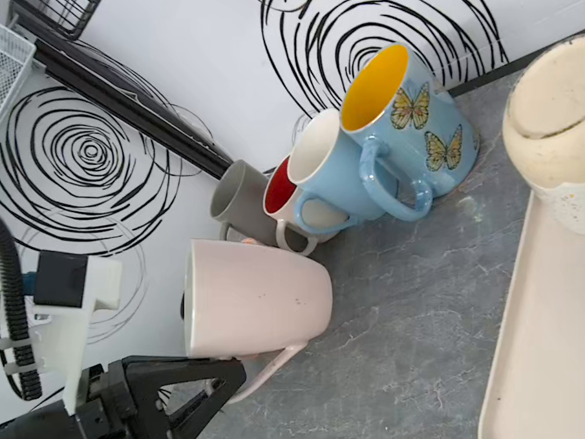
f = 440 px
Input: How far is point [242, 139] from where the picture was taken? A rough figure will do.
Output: 84 cm
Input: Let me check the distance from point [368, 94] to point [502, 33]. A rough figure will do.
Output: 16 cm
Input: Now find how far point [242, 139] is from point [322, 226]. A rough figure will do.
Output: 40 cm
